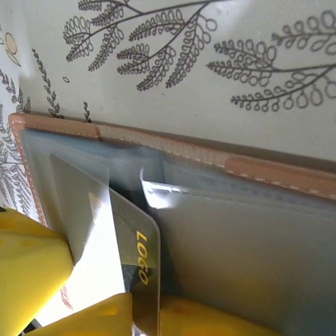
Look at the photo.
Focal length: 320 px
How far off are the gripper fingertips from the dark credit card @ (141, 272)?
Around 0.5 inches to the dark credit card @ (141, 272).
